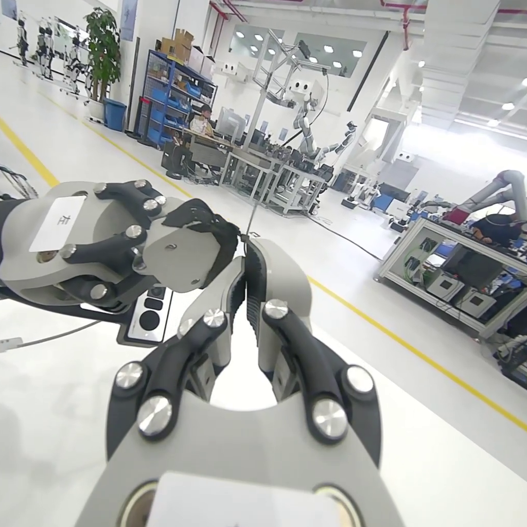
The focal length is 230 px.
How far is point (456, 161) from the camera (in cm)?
513.4
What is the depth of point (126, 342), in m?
0.199
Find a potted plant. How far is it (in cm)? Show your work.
Location: (102, 25)
Edge pixels: (89, 63), (119, 62)
Apparent size = sqrt((119 - 89)^2 + (63 - 62)^2) = 30 px
True size: about 52.4 cm
Depth = focal length * true size / apparent size = 230 * 52.4 / 30 = 401.7 cm
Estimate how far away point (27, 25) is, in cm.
461.1
